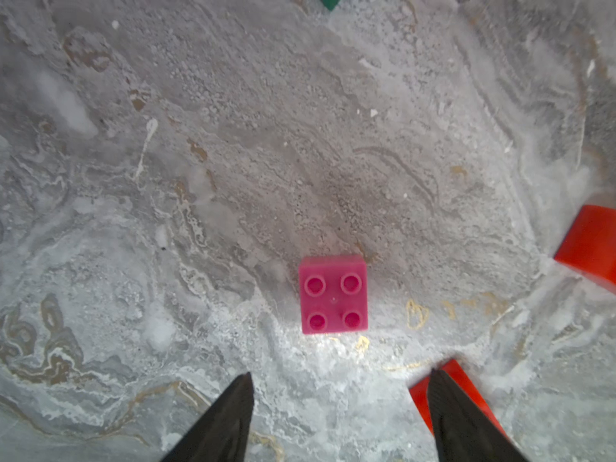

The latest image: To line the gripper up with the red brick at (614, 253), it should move 13.1 cm right and 2.6 cm up.
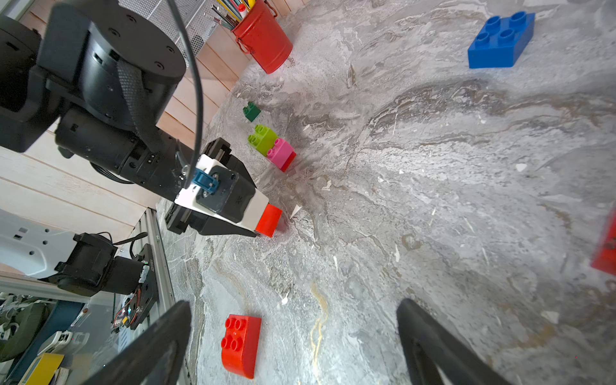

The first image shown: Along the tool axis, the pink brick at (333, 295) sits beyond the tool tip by 3.0 cm.
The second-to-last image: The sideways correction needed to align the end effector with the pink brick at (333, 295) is 0.4 cm left.
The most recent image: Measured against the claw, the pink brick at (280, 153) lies left.
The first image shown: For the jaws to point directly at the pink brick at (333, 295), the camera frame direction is up.
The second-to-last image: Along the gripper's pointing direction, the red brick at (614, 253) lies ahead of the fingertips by 4.5 cm.
